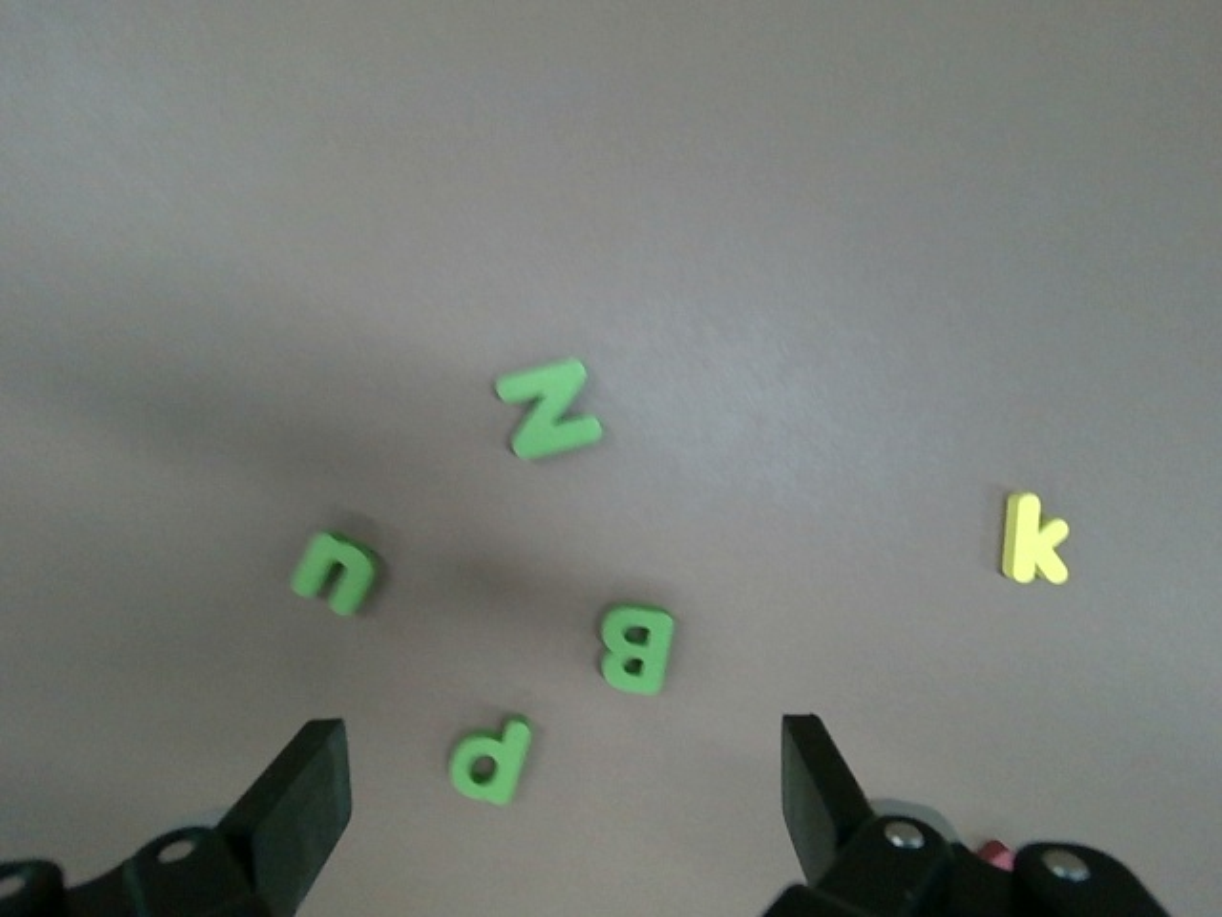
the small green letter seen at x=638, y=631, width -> 2.4cm
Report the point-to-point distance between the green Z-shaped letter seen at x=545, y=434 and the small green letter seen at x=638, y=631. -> About 8.0cm.
